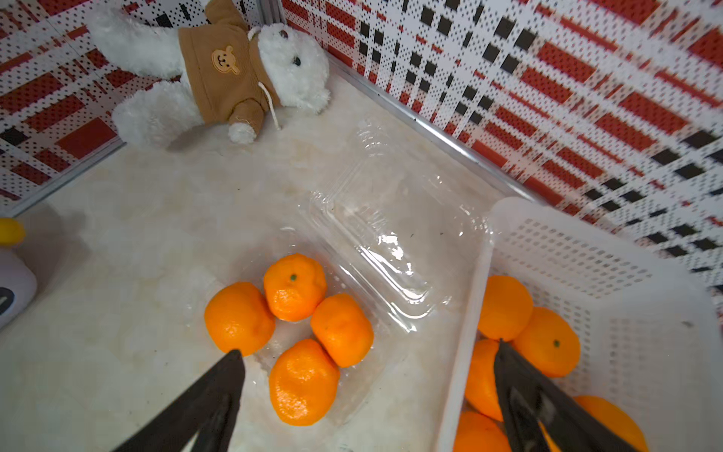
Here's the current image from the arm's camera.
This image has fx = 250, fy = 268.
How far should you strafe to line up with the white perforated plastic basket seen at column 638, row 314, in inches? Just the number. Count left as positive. -13.8
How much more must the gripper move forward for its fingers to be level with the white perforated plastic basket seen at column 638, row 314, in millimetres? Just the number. 181
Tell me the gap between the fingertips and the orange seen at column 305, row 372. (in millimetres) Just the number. 205
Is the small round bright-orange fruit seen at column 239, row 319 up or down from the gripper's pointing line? down
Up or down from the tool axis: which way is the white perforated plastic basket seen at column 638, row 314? down
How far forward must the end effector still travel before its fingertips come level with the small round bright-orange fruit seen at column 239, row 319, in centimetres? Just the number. 13.5
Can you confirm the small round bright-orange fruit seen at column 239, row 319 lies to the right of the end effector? Nope.
